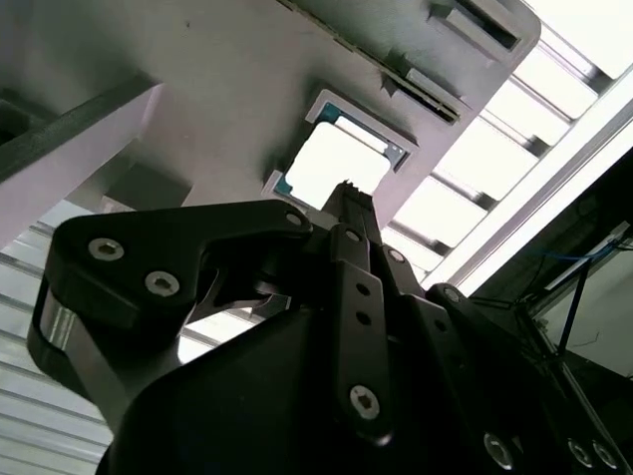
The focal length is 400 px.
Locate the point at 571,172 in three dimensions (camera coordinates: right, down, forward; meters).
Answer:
(0.143, -0.037, 0.219)

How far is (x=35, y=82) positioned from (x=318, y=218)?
163 mm

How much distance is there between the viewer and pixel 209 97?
19.2cm

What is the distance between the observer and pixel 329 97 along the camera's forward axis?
0.595 ft

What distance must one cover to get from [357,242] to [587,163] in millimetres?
170

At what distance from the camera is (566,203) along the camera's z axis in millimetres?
229

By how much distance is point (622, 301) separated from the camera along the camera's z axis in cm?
114.7

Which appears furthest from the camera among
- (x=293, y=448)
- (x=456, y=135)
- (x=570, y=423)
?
(x=456, y=135)

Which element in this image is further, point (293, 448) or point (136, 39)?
point (136, 39)

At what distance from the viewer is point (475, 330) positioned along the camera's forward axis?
0.348 ft

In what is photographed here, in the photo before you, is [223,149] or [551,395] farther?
[223,149]

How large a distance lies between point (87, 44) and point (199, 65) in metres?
0.052

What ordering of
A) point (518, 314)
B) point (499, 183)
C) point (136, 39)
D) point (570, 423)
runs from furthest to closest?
point (518, 314) → point (499, 183) → point (136, 39) → point (570, 423)

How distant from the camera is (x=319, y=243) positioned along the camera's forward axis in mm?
121

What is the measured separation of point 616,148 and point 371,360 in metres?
0.215

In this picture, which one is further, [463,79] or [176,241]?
[463,79]

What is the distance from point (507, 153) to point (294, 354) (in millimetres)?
187

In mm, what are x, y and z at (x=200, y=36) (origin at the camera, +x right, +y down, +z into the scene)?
(-52, -91, 177)

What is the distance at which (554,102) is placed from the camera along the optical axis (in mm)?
198

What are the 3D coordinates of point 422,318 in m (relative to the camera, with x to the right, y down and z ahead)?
(0.026, 0.020, 0.096)

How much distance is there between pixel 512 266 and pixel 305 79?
3.843 ft

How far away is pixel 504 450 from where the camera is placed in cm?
6.7

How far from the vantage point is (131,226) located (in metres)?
0.085
